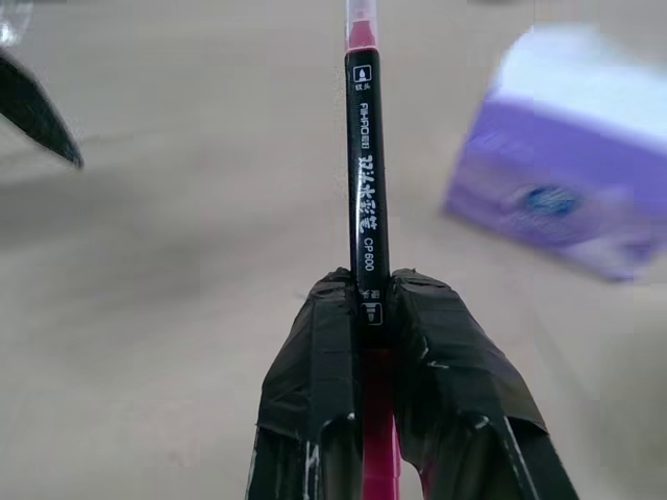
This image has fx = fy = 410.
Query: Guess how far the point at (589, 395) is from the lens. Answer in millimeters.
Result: 206 mm
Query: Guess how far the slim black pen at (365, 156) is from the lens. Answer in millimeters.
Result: 96 mm
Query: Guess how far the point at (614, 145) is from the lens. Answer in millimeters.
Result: 215 mm
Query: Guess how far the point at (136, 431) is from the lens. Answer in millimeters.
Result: 196 mm
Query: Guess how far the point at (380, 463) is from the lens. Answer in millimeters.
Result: 82 mm
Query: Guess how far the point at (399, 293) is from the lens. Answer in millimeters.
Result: 81 mm
